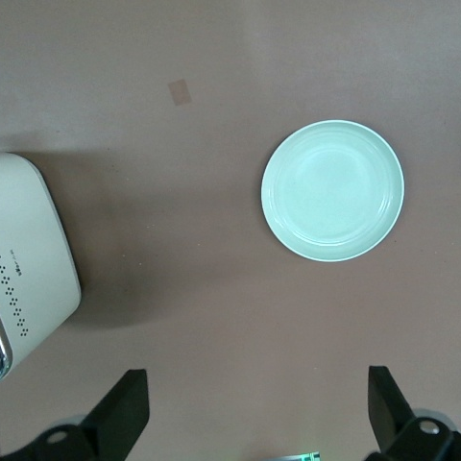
**In a left-right flipped copy of this image, is the gripper to the right or left of the toaster?**
left

**From the camera's view, which side of the gripper is the toaster on, left or right?**
left

